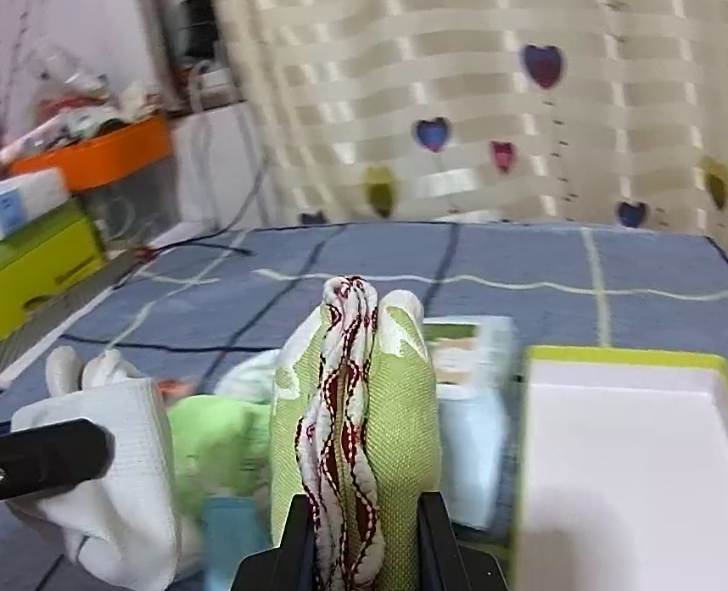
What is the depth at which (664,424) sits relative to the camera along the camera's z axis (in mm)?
309

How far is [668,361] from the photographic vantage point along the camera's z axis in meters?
0.332

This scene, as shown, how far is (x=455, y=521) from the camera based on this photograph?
0.791ft

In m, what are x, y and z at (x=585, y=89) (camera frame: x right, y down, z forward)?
(0.287, -0.280, 0.607)

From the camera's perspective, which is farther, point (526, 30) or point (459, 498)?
point (526, 30)

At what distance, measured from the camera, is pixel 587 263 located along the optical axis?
0.539 metres

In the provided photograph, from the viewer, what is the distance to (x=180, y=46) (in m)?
0.818

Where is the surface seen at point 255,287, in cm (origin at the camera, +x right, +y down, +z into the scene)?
(-12.4, -1.1, 59.6)

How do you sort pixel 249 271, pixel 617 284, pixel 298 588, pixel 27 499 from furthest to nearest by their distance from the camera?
pixel 249 271 → pixel 617 284 → pixel 27 499 → pixel 298 588

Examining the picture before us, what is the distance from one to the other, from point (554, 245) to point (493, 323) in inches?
11.23

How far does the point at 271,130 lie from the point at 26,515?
0.645 meters

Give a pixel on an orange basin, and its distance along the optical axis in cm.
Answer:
(92, 159), 72.2 cm

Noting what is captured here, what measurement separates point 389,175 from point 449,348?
1.440 feet

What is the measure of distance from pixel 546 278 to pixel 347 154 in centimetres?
34.9

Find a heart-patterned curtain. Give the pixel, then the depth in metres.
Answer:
[576, 36], 0.573 metres

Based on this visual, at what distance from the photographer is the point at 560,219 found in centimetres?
73.1

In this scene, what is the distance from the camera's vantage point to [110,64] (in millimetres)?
840

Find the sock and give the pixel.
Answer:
[118, 469]

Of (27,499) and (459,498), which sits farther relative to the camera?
(459,498)

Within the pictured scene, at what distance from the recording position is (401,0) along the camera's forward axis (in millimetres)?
592
